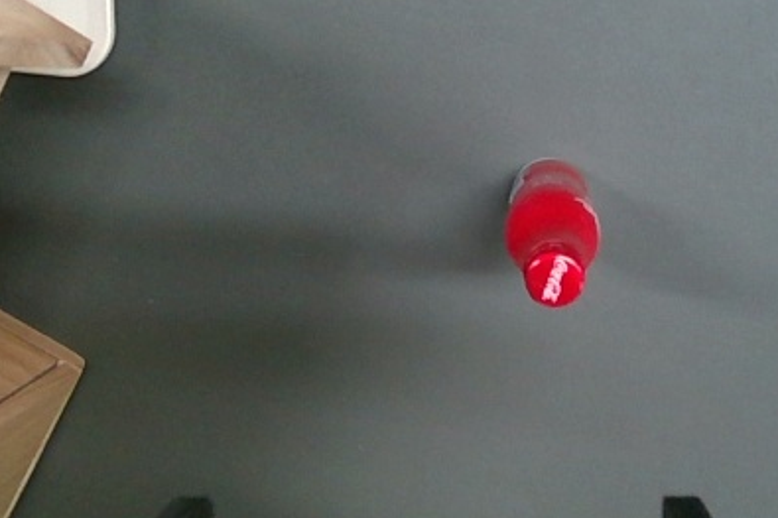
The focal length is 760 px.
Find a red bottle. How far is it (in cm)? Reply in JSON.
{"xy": [550, 229], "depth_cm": 37.9}
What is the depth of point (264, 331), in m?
0.570
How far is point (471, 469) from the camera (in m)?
0.591
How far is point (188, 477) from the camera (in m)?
0.608
